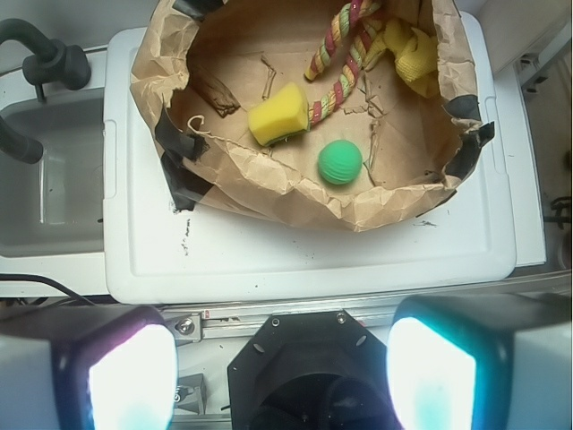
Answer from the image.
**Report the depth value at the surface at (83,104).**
31.9 cm

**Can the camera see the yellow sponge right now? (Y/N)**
Y

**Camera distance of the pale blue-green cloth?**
I don't see any pale blue-green cloth in this image.

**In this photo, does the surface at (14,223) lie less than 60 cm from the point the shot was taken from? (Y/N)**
Y

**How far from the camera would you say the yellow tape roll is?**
I can't find the yellow tape roll in this picture.

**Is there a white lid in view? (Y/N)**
Y

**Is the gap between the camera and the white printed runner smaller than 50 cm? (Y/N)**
No white printed runner in view, so I can't say.

